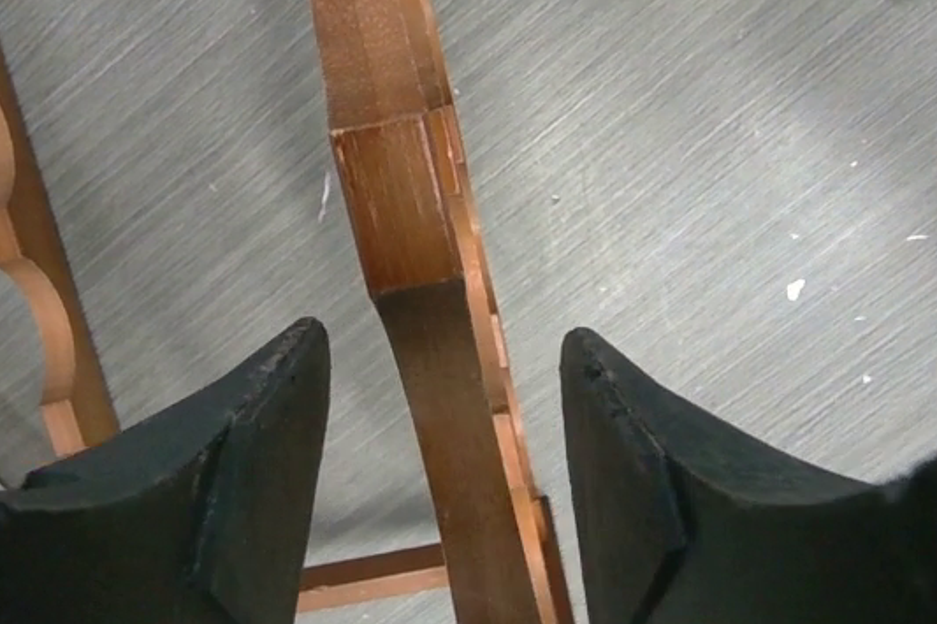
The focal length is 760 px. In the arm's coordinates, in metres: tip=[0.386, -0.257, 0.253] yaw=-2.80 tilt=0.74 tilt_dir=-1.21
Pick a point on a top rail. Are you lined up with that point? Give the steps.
Top rail: pixel (401, 192)
Spot straight below the gripper: (440, 331)
Gap right in the picture ≈ -0.004 m
Gap up in the picture ≈ 0.029 m
Picture right, in the arm's axes = (cos(yaw), sin(yaw)) = (cos(-2.80), sin(-2.80)) = (-0.942, -0.335)
Picture up, in the arm's axes = (-sin(yaw), cos(yaw)) = (0.335, -0.942)
Move = gap right * picture right + gap up * picture up = -0.004 * (-0.942, -0.335) + 0.029 * (0.335, -0.942) = (0.013, -0.026) m
New position = tip + move = (0.386, -0.257) + (0.013, -0.026) = (0.399, -0.283) m
Length of the move = sqrt(0.013^2 + (-0.026)^2) = 0.029 m
Lined up (within 0.02 m)? 0.029 >= 0.02, so no
